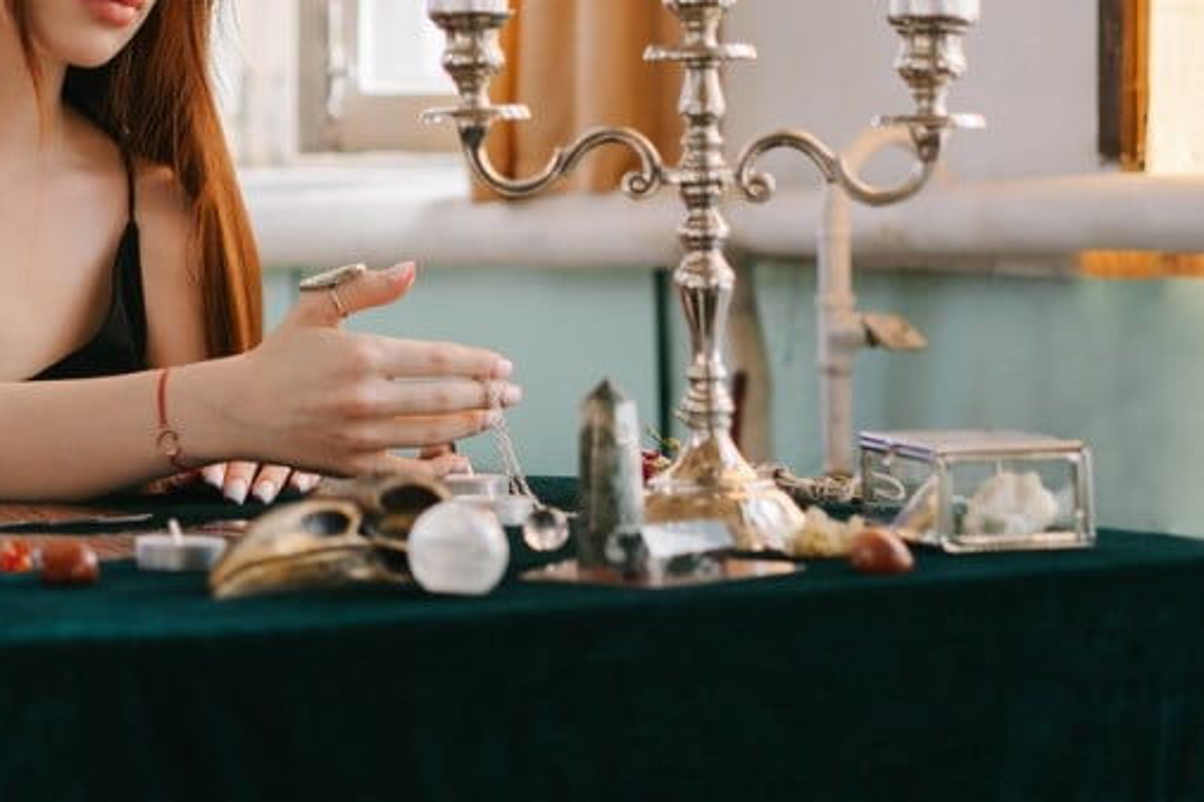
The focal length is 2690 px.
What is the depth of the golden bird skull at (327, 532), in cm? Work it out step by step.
Endpoints: (208, 590), (446, 493)
Real size ~ 11.8 cm
Apparent size = sqrt((446 - 208)**2 + (590 - 493)**2) = 257 px
Depth = focal length * real size / apparent size = 2690 * 11.8 / 257 = 123.5 cm
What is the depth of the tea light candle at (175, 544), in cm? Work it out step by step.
Endpoints: (133, 542), (227, 548)
Real size ~ 4.7 cm
Apparent size = sqrt((227 - 133)**2 + (548 - 542)**2) = 94 px
Depth = focal length * real size / apparent size = 2690 * 4.7 / 94 = 134.5 cm
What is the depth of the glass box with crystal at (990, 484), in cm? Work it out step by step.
Endpoints: (859, 491), (1093, 491)
Real size ~ 12.4 cm
Apparent size = 1093 - 859 = 234 px
Depth = focal length * real size / apparent size = 2690 * 12.4 / 234 = 142.5 cm
